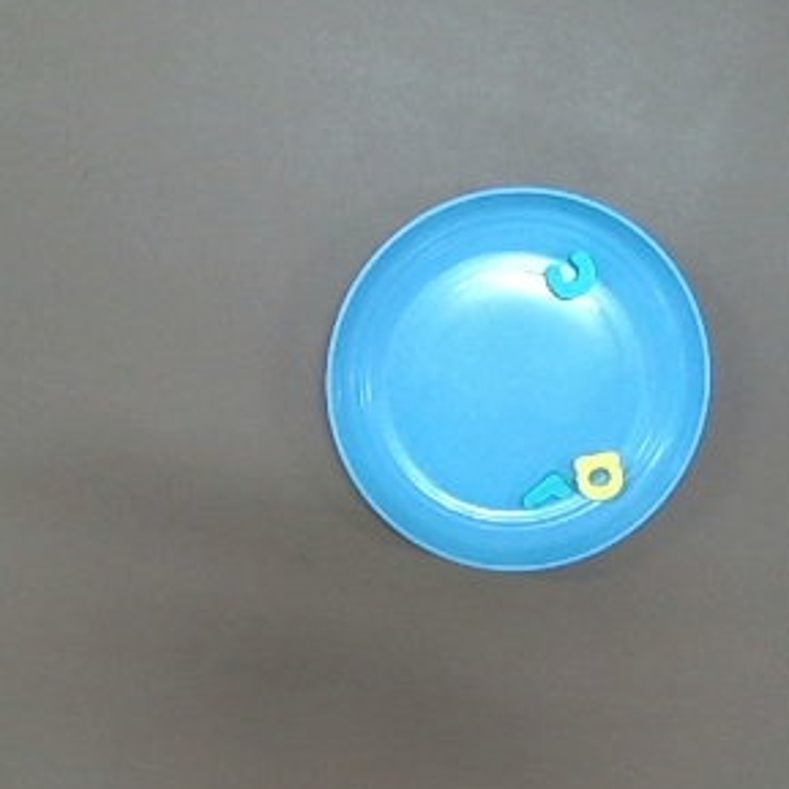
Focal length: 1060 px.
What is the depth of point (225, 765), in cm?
63.1
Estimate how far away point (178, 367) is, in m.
0.576
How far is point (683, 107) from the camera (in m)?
0.533
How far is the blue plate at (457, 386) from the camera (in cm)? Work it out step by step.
Actual size ≈ 19.8 cm
Edge pixels: (326, 380), (711, 380)
Apparent size = 711 - 326 = 385 px
Distance from the camera = focal length * actual size / apparent size = 1060 * 19.8 / 385 = 54.5 cm
